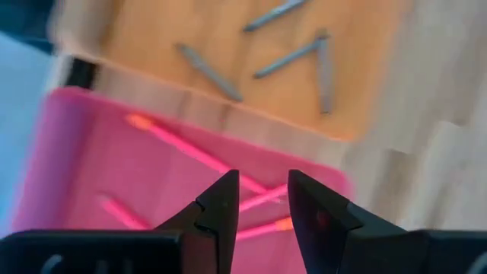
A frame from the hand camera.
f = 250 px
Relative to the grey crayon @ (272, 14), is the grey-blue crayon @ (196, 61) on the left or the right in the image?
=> left
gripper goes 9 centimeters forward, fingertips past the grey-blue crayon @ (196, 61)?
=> no
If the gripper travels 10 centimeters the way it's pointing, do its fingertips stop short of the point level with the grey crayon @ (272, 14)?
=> yes
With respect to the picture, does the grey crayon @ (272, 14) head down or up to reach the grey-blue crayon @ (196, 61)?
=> down
